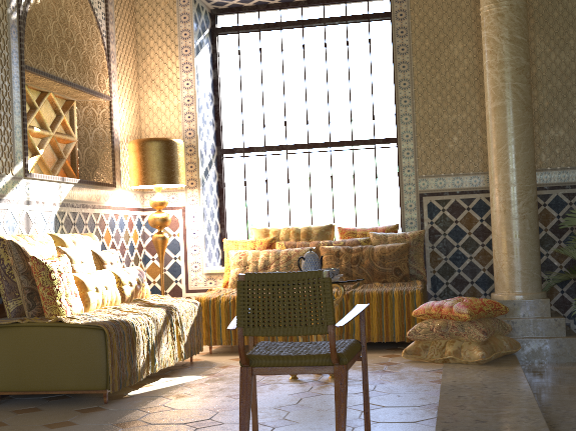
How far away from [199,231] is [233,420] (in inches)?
228

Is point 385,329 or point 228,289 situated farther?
point 228,289

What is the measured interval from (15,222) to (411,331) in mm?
4358

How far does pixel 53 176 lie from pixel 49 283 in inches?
80.6

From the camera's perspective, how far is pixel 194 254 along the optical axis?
12560mm

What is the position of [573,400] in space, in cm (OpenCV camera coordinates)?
(261, 170, 809)

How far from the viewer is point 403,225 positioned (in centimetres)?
1201

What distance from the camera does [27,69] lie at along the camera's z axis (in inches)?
371

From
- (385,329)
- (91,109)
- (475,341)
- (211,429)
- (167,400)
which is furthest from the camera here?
(91,109)

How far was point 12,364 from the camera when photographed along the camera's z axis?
26.4 feet

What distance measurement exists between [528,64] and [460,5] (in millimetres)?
1494

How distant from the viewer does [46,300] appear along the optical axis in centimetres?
815

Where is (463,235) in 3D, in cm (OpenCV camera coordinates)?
(235, 27, 1186)

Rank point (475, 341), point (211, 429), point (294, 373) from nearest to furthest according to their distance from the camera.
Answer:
point (294, 373) < point (211, 429) < point (475, 341)

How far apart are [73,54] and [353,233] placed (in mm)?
4283

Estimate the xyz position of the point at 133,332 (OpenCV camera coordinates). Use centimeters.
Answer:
(-146, 111, 843)

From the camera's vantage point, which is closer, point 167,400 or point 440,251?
point 167,400

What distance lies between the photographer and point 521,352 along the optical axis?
34.3 ft

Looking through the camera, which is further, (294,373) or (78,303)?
(78,303)

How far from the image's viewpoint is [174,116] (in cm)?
1266

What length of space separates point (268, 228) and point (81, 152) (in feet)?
8.93

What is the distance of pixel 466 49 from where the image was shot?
11.9 m

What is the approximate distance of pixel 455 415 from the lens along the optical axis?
6800 millimetres
